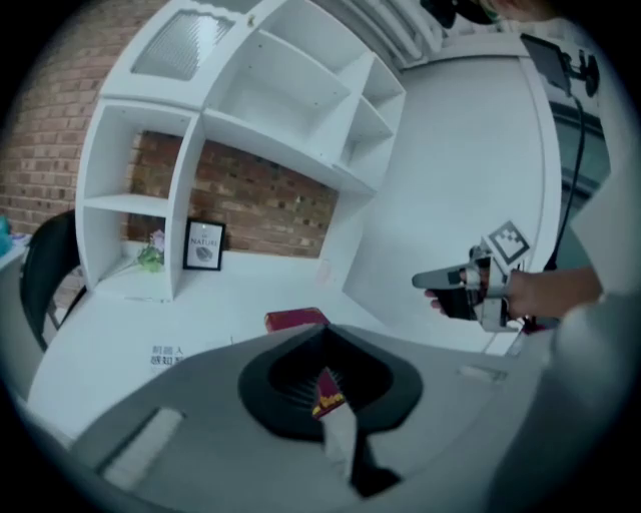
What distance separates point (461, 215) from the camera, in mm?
630mm
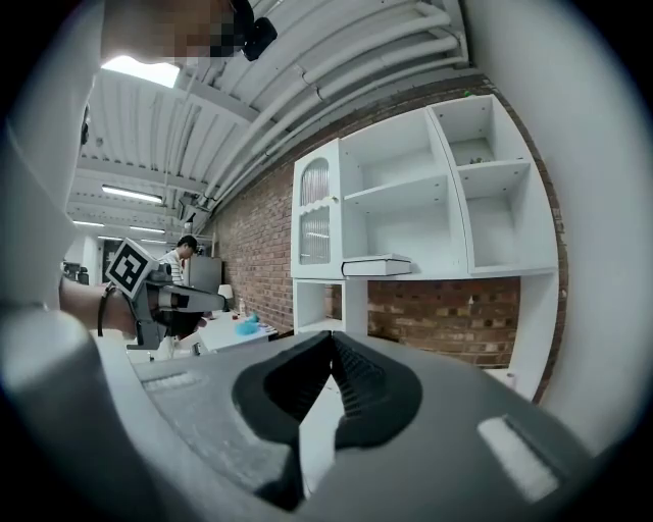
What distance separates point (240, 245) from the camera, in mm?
1836mm
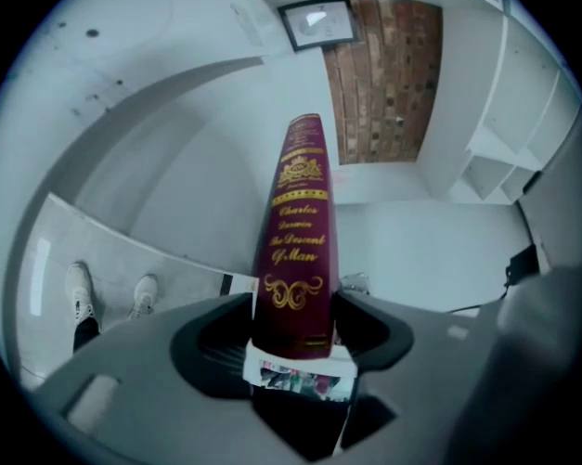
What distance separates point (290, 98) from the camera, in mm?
195mm
